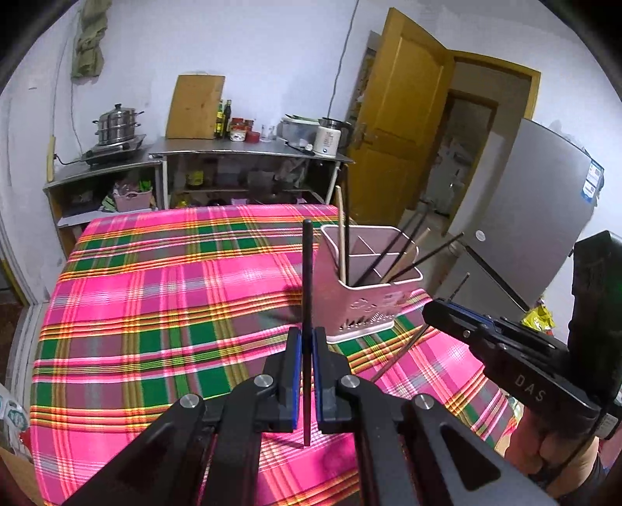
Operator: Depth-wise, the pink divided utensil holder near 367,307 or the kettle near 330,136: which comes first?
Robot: pink divided utensil holder
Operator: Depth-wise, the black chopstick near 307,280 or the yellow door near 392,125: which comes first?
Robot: black chopstick
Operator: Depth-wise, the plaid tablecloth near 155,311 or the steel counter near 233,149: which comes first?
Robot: plaid tablecloth
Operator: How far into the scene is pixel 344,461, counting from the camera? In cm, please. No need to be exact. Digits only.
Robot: 21
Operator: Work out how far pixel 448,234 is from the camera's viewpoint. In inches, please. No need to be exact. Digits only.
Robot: 111
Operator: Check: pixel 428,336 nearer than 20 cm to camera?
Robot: Nope.
